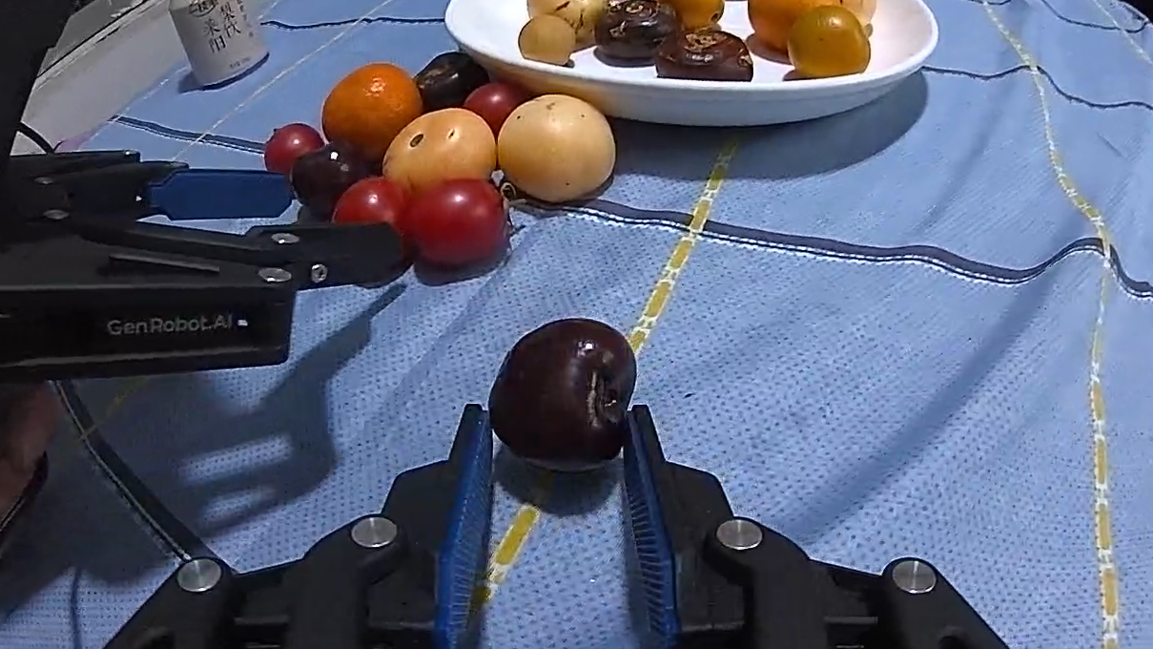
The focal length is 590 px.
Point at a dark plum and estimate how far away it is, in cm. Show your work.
Position in the image: (565, 392)
Endpoints: (548, 470), (575, 318)
Apparent size = √((575 - 548)² + (470 - 318)²) = 154 px
Physical size ≈ 3.2 cm
Distance = focal length × physical size / apparent size = 590 × 3.2 / 154 = 12.3 cm
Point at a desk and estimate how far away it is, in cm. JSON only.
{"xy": [890, 311], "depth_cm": 15.4}
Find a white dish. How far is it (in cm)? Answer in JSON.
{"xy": [890, 72], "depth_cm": 18.9}
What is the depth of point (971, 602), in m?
0.089
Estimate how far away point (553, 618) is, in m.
0.109
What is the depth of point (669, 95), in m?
0.193
